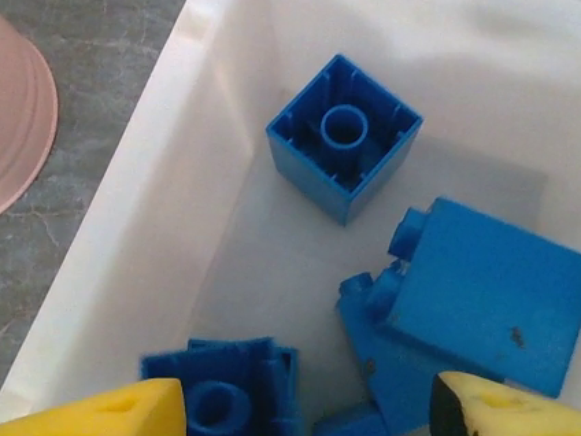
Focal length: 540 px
The blue legos near (487,300) sits 11.6 cm from the camera.
The point at (45,241) sits 19.4 cm from the camera.
The point at (335,18) sits 14.0 cm from the camera.
